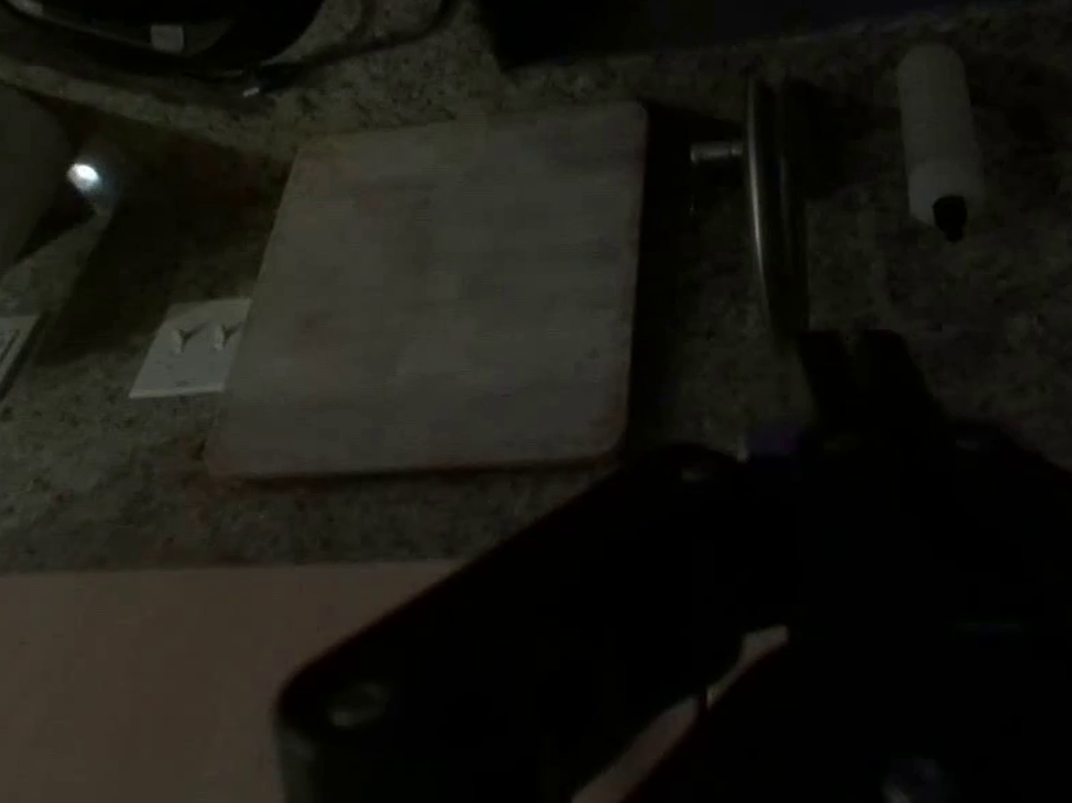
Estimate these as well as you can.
the faucet at (770, 196) distance to camera = 26 in
3D distance between the leaning board at (449, 292) and the bottle at (939, 121) = 18 in
